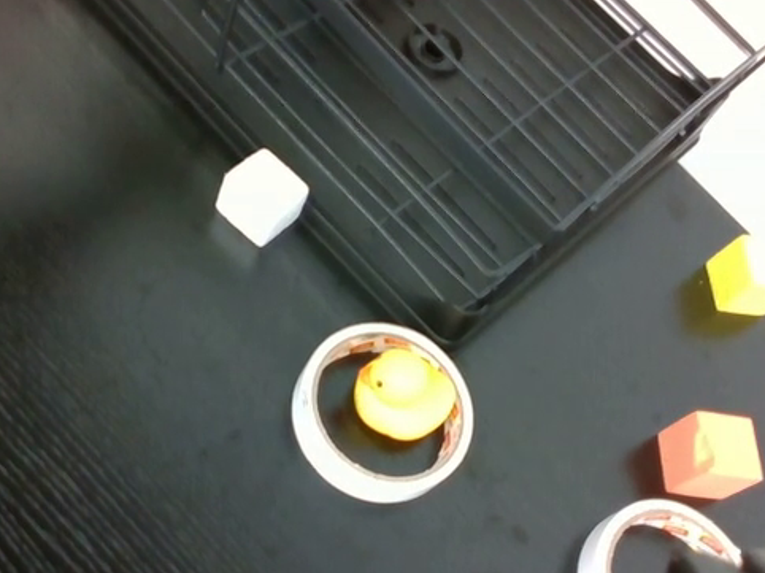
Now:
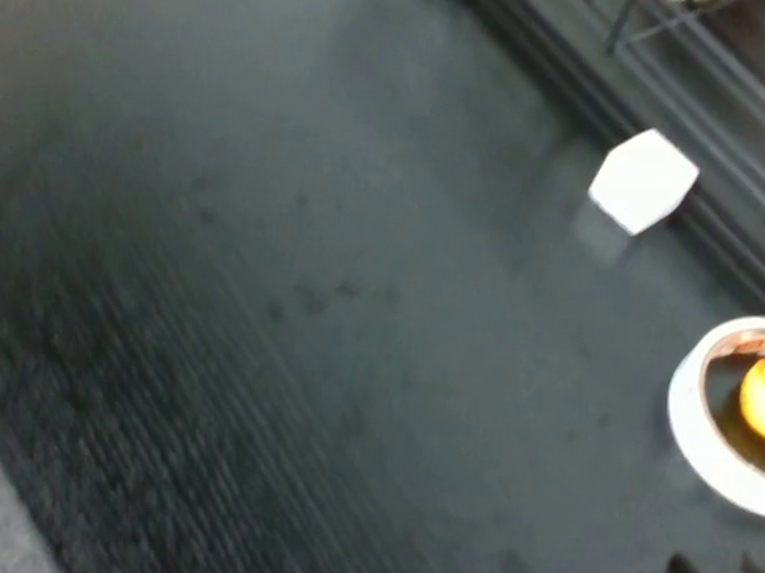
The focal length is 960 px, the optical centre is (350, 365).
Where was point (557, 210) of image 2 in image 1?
[185, 230]
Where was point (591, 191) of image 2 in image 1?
[217, 206]
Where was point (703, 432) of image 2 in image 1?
[318, 441]
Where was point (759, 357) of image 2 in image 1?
[373, 356]
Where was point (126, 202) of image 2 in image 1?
out of view
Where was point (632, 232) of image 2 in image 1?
[258, 244]
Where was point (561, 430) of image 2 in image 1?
[194, 453]
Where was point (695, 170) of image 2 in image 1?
[306, 187]
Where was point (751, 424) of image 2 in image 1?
[364, 420]
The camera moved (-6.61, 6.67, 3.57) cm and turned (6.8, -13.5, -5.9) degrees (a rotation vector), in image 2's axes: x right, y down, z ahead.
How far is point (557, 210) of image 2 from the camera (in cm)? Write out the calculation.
Same point in image 1: (185, 230)
Lens distortion: small
Without the rotation = (185, 230) rotated by (-6.8, 13.5, 5.9) degrees = (422, 342)
Parallax in x = 422 - 557 = -135 px
Pixels from centre = 422 - 350 = 72 px
Depth = (focal length * move right - pixels from centre * move ahead) / parallax = (960 * (-6.61) - 72 * 3.57) / (-135) = (-6345.6 - 257.04) / (-135) = -6602.64 / (-135) = 48.9 cm
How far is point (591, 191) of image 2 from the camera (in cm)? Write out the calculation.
Same point in image 1: (217, 206)
Lens distortion: small
Without the rotation = (217, 206) rotated by (-6.8, 13.5, 5.9) degrees = (455, 321)
Parallax in x = 455 - 591 = -136 px
Pixels from centre = 455 - 350 = 105 px
Depth = (focal length * move right - pixels from centre * move ahead) / parallax = (960 * (-6.61) - 105 * 3.57) / (-136) = (-6345.6 - 374.85) / (-136) = -6720.45 / (-136) = 49.4 cm
